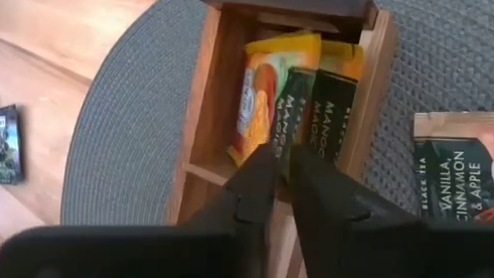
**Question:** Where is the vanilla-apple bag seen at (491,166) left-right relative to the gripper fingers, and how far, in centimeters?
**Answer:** right 9.0 centimeters

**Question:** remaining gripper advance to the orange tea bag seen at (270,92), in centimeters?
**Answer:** ~3.0 centimeters

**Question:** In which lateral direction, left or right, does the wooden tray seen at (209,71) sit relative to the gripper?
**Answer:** left

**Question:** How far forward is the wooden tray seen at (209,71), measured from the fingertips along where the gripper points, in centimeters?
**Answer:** ~5.2 centimeters

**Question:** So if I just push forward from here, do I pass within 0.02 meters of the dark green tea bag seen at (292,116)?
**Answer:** yes

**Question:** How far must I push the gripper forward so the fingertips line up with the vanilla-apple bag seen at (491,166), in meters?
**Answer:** ~0.022 meters

